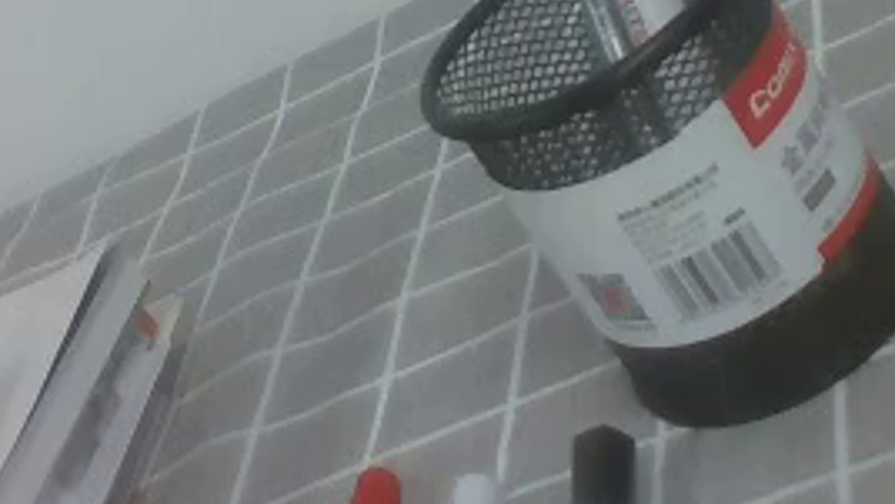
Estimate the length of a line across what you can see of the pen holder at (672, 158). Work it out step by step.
Actual size ≈ 7.5 cm
Edge pixels: (538, 248), (827, 93)
Size in pixels = √((827 - 538)² + (248 - 93)²) = 328 px
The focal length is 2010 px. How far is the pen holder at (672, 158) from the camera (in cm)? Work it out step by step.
Depth = focal length · actual size / size in pixels = 2010 · 7.5 / 328 = 46.0 cm
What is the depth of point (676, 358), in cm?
47.3
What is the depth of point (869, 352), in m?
0.469
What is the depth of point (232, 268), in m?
0.733
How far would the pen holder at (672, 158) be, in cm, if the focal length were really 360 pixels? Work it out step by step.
Depth = focal length · actual size / size in pixels = 360 · 7.5 / 328 = 8.2 cm
